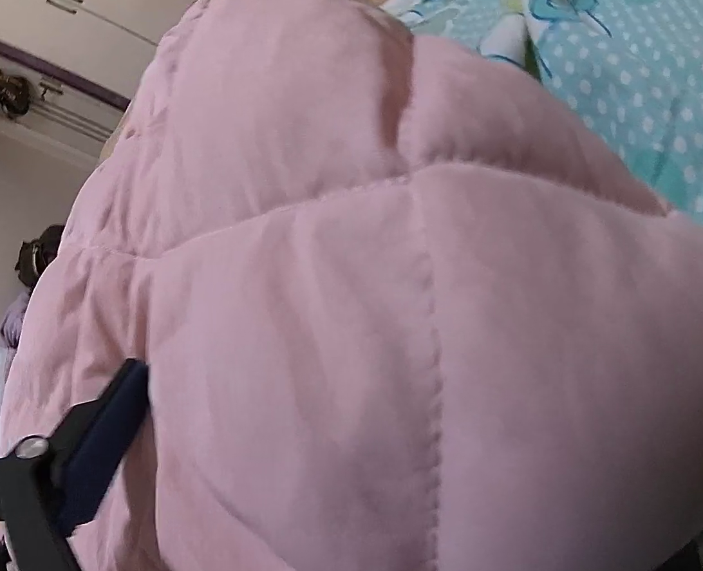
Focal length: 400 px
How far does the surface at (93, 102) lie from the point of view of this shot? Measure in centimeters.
208.5 cm

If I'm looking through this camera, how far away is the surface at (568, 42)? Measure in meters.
0.086 m

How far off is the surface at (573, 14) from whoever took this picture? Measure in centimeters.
9.2 cm

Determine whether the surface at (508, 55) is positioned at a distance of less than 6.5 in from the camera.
Yes

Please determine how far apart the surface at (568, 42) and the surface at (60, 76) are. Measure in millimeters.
2805 mm

